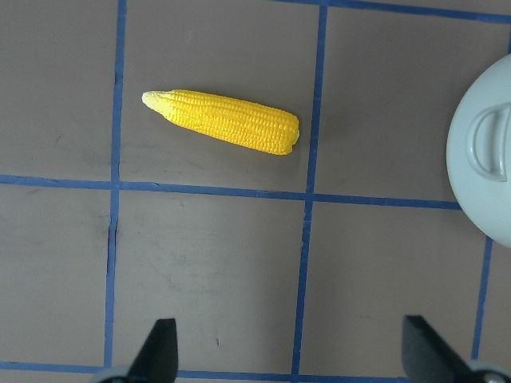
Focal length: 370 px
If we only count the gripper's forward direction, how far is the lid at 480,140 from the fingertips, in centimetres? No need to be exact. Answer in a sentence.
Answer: To be level with the lid at 480,140, the gripper must still advance 21 cm.
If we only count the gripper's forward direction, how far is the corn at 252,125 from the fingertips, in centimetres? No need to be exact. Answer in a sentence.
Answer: To be level with the corn at 252,125, the gripper must still advance 26 cm.
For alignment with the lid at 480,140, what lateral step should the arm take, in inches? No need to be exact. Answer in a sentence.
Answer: The off-center distance of the lid at 480,140 from the gripper centerline is 8 in to the right.
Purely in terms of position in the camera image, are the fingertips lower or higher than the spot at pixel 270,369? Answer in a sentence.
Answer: The fingertips are higher in the camera image.
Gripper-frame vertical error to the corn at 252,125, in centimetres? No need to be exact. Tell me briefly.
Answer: Shift 10 cm up.
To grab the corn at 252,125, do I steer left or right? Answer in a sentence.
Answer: In this image, the corn at 252,125 sits on the gripper's left.
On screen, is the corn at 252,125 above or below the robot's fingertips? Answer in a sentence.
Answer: The corn at 252,125 appears above the robot's fingertips in the photo.
